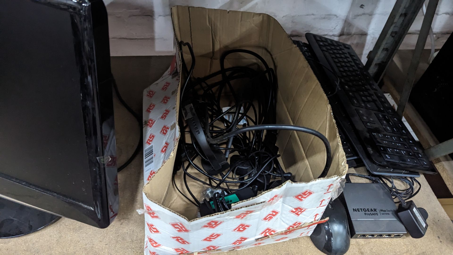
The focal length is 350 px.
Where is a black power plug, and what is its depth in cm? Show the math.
Pixel: (413, 218)
Edges: (402, 202), (423, 235)
Size in the image = sqrt((423 - 402)^2 + (235 - 202)^2) = 39 px
True size ≈ 6.9 cm
Distance from the camera = focal length * true size / size in the image = 350 * 6.9 / 39 = 61.9 cm
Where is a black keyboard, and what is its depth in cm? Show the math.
Pixel: (366, 112)
Edges: (309, 33), (408, 174)
Size in the image = sqrt((408 - 309)^2 + (174 - 33)^2) = 172 px
True size ≈ 37.1 cm
Distance from the camera = focal length * true size / size in the image = 350 * 37.1 / 172 = 75.5 cm
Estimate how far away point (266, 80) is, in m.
0.729
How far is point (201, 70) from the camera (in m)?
0.794
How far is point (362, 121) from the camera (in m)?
0.741
